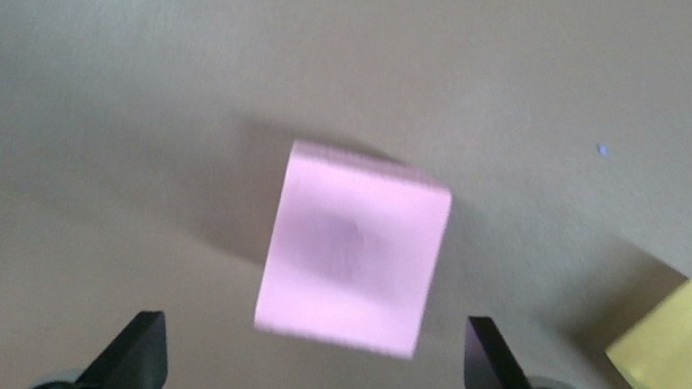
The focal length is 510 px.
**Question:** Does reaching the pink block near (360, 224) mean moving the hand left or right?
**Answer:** right

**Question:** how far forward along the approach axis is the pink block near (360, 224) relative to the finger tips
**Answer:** 1.9 cm

